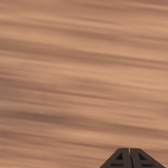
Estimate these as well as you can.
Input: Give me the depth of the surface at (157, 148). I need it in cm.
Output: Roughly 17.4 centimeters.
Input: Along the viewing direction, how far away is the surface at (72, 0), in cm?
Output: Roughly 15.4 centimeters.
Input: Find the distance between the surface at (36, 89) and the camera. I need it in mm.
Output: Roughly 172 millimeters.
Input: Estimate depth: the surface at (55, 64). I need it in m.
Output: Roughly 0.166 meters.
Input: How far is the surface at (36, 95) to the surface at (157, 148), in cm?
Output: Roughly 8.4 centimeters.
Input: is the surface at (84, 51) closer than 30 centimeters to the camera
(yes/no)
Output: Yes.
